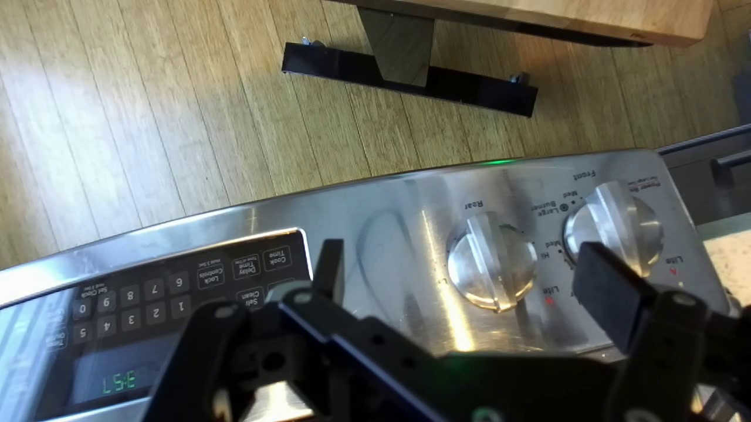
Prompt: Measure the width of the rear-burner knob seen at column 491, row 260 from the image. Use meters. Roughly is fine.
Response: Approximately 0.05 meters.

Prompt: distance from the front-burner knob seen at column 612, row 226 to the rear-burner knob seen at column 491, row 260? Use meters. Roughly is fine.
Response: Best guess: 0.07 meters.

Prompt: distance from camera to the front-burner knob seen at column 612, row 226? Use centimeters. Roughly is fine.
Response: Roughly 24 centimeters.

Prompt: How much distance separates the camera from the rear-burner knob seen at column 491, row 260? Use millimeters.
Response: About 242 millimeters.

